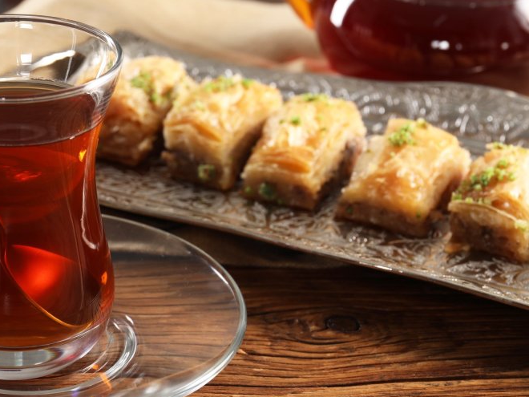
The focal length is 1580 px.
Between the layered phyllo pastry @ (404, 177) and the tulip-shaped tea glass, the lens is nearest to the tulip-shaped tea glass.
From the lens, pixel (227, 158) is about 51.3 cm away.
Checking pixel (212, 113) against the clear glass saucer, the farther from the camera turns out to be pixel (212, 113).
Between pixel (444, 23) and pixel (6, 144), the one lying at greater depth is pixel (444, 23).
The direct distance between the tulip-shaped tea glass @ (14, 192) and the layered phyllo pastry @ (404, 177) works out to 15.4 cm.
